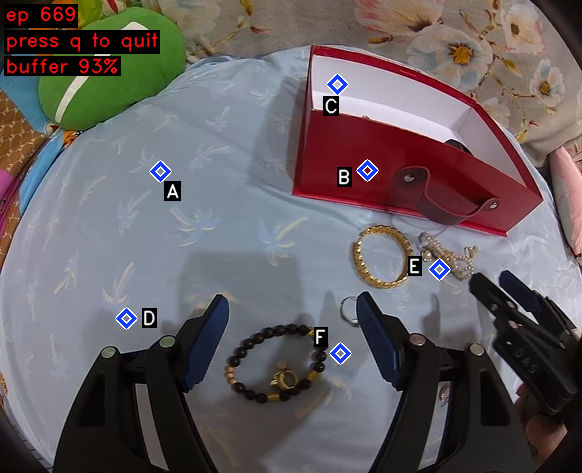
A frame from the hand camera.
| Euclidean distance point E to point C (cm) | 32.2 |
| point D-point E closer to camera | point D |
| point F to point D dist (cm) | 17.1 |
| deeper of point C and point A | point C |
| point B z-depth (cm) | 17.8 |
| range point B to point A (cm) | 21.9 |
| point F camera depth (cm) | 14.4 |
